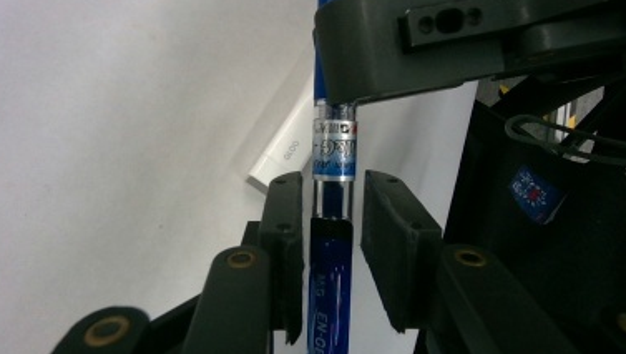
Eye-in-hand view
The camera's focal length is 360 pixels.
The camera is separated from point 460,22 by 0.08 m.
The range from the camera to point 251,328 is 0.05 m.
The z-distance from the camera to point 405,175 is 0.21 m.
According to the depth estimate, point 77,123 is 0.16 m from the camera.
